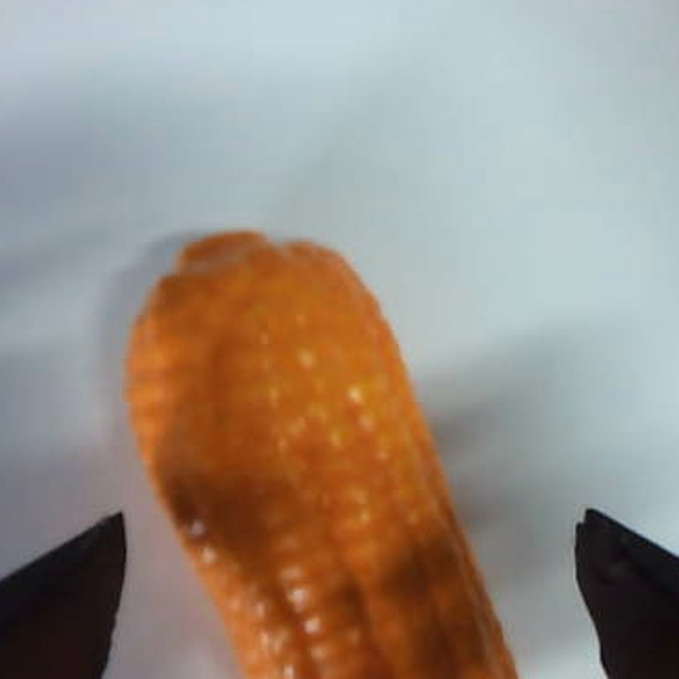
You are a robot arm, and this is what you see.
Need the left-right offset of the orange ribbed corn at pixel x=324, y=557 wrt the fingertips. Use meters.
left by 0.004 m
